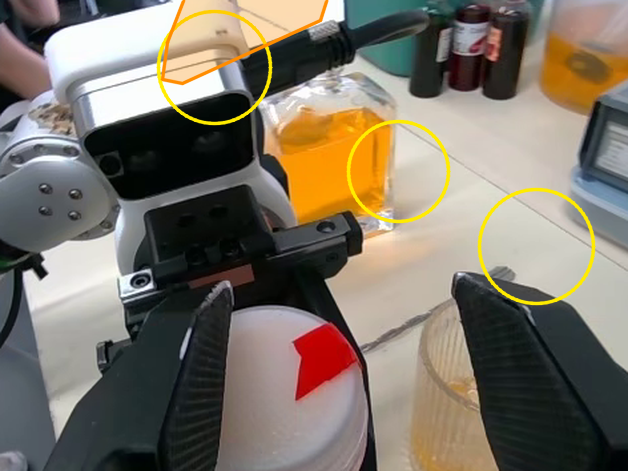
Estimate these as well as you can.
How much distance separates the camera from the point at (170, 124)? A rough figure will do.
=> about 12 centimeters
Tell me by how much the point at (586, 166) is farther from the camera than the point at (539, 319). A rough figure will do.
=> about 35 centimeters
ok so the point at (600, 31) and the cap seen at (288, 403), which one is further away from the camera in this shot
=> the point at (600, 31)
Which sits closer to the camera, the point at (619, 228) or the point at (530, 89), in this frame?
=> the point at (619, 228)
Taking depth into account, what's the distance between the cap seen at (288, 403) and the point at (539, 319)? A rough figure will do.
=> about 5 centimeters
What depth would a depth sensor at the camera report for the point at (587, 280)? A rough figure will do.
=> about 38 centimeters
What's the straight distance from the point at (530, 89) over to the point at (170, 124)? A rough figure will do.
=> about 58 centimeters
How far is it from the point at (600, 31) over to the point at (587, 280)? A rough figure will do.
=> about 27 centimeters
